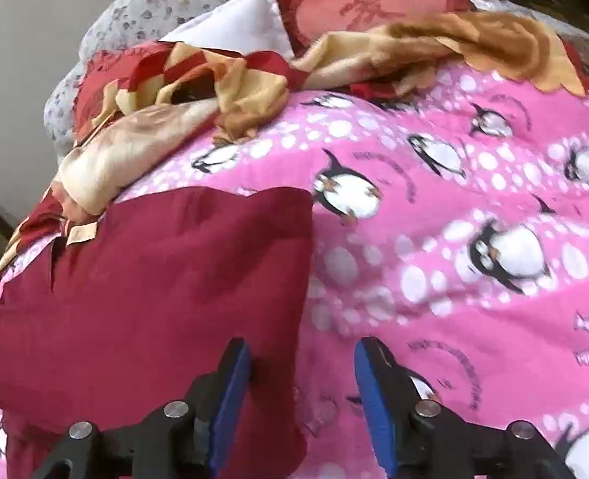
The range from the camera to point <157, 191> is 0.26 meters.
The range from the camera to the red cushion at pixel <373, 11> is 0.54 meters.
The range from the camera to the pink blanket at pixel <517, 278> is 0.15 meters.
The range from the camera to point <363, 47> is 0.31 meters.
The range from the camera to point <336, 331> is 0.18 meters.
